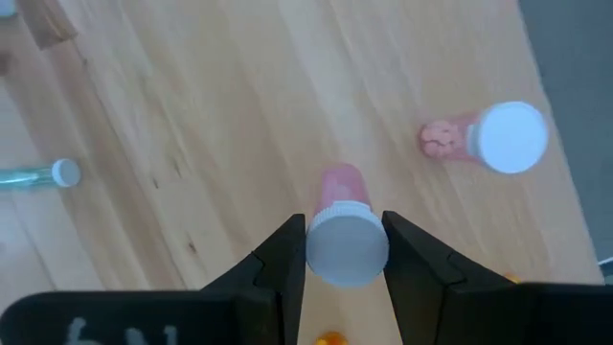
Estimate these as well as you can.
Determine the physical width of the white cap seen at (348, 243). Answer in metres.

0.024 meters

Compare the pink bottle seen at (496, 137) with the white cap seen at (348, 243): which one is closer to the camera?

the white cap

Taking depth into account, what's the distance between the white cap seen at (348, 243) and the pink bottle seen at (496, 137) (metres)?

0.069 meters

